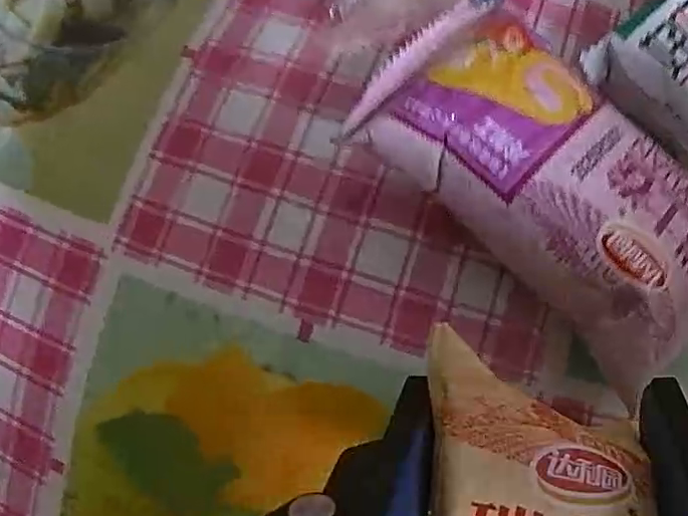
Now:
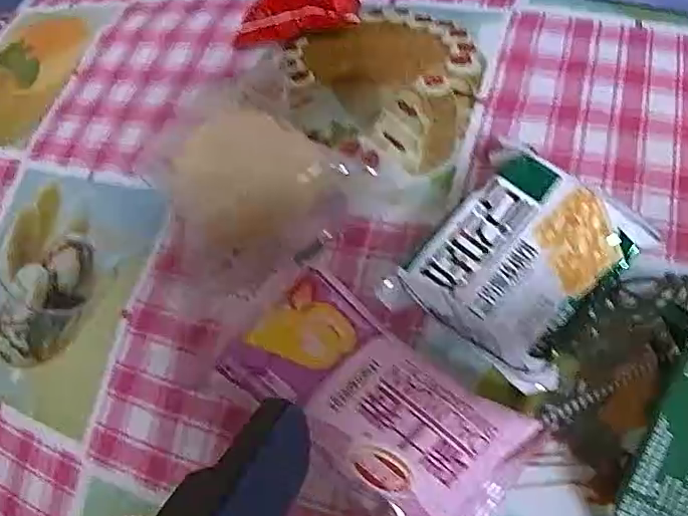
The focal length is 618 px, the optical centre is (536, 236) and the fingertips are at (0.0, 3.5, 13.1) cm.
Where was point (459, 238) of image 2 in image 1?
[678, 19]
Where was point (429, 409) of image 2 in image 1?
[678, 190]
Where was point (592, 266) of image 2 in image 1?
out of view
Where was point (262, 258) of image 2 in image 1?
out of view
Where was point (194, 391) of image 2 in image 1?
[294, 156]
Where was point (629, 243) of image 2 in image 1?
out of view
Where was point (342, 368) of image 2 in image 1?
[584, 129]
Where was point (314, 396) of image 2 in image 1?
[552, 158]
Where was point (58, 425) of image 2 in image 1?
[68, 201]
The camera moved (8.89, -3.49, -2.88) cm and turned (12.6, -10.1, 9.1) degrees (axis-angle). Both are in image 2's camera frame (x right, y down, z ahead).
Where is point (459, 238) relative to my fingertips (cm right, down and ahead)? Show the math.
Same point in image 1: (678, 19)
Lens distortion: noticeable, but triangulation still works here
Corrected for the turn = (678, 19) rotated by (-12.6, 10.1, -9.1) degrees = (761, 128)
Shift in x = 761 − 459 = 302 px
Pixels from centre = 761 − 536 = 225 px
Depth = (focal length × move right − pixels from centre × move ahead) / shift = (618 × 8.89 − 225 × (-2.88)) / 302 = (5494.02 − (-648)) / 302 = 6142.02 / 302 = 20.3 cm
Right of the camera = (x − centre x) × depth / focal length = (459 − 536) × 20.3 / 618 = -2.5 cm
Down from the camera = (y − centre y) × depth / focal length = (238 − 236) × 20.3 / 618 = 0.1 cm
Offset = (right, down, depth) − fingertips = (-2.5, 0.1, 20.3) − (0.0, 3.5, 13.1) = (-2.5, -3.4, 7.2) cm
Between the fingers? no
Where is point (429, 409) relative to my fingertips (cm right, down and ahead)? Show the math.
Same point in image 1: (678, 190)
Lens distortion: small
Corrected for the turn = (678, 190) rotated by (-12.6, 10.1, -9.1) degrees = (801, 295)
Shift in x = 801 − 429 = 372 px
Pixels from centre = 801 − 536 = 265 px
Depth = (focal length × move right − pixels from centre × move ahead) / shift = (618 × 8.89 − 265 × (-2.88)) / 372 = (5494.02 − (-763.2)) / 372 = 6257.22 / 372 = 16.8 cm
Right of the camera ≈ -3.0 cm
Down from the camera ≈ 4.9 cm
Offset = (right, down, depth) − fingertips = (-3.0, 4.9, 16.8) − (0.0, 3.5, 13.1) = (-3.0, 1.4, 3.7) cm
Between the fingers? no
